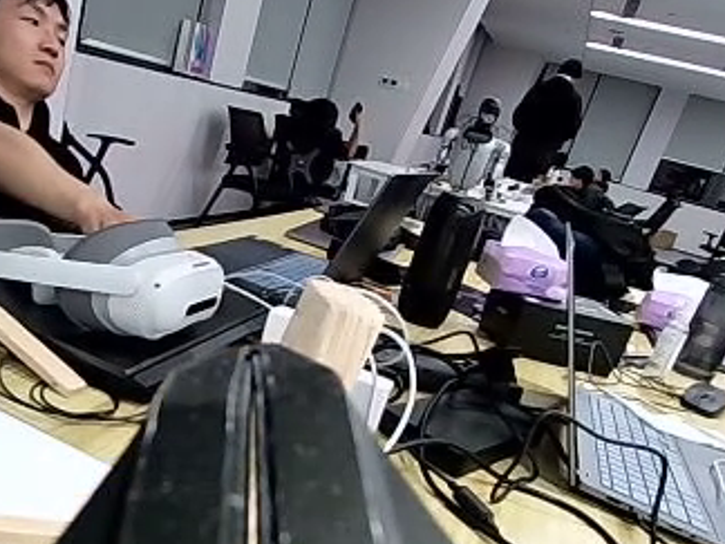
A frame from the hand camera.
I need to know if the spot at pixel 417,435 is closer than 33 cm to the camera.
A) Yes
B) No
B)
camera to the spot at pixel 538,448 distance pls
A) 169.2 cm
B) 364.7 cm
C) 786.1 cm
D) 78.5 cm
D)
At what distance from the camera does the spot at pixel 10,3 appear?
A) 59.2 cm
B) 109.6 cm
B)
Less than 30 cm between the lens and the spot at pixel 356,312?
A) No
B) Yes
B)
